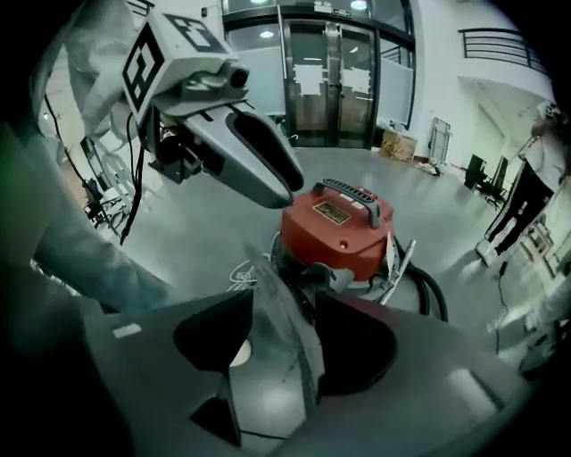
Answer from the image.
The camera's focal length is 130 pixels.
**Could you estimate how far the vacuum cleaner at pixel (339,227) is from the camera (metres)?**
0.215

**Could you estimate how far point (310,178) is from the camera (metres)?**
1.400

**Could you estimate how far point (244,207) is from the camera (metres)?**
1.057

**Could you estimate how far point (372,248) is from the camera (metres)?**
0.193

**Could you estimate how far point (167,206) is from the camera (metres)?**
1.218

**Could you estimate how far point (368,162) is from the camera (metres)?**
1.729

